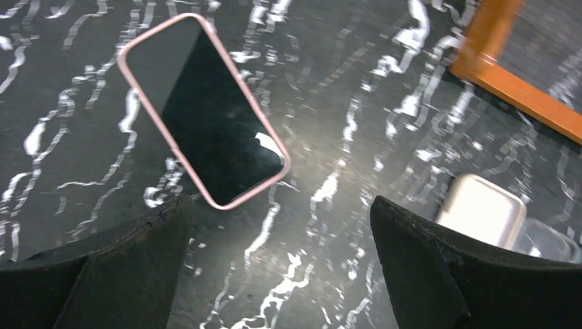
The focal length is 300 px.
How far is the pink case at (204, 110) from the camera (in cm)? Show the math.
True size ≈ 15.4 cm
Edges: (153, 28), (256, 193)
Apparent size = √((256 − 153)² + (193 − 28)²) = 195 px
Depth = focal length × true size ÷ apparent size = 300 × 15.4 ÷ 195 = 23.7 cm
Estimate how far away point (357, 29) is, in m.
0.263
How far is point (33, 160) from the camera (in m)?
0.233
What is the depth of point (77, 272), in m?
0.067
